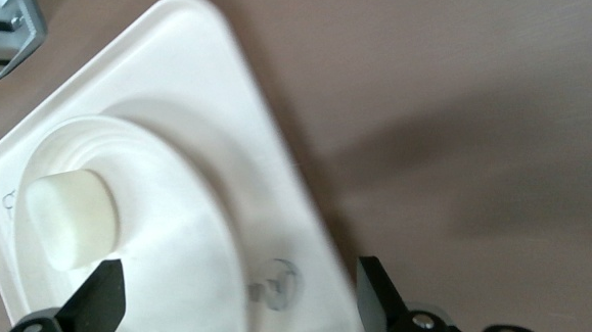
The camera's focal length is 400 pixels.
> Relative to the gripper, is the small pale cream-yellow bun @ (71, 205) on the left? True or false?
True.
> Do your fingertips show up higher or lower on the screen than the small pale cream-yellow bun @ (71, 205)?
Lower.
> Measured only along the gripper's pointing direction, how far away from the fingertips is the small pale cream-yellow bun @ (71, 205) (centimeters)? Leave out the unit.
9.1
